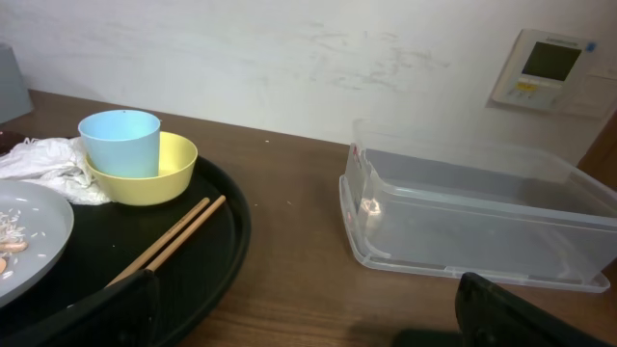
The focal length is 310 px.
> Which direction, right or left, would a camera pan that heads away from the plate at (41, 211)?
right
> Sweeping left in the camera image, does the gripper travel away from or toward the blue cup?
toward
> After spinning the image a full circle, would the tray at (117, 229) lie right or left of centre?
left
